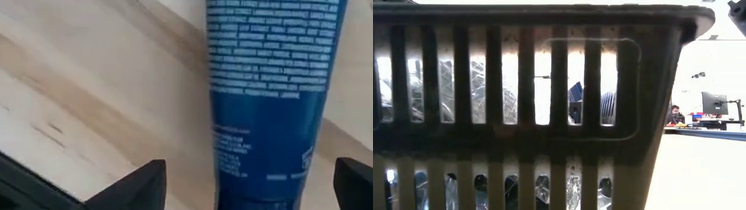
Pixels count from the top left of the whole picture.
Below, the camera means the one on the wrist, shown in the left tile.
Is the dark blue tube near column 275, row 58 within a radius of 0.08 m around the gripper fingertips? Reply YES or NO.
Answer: YES.
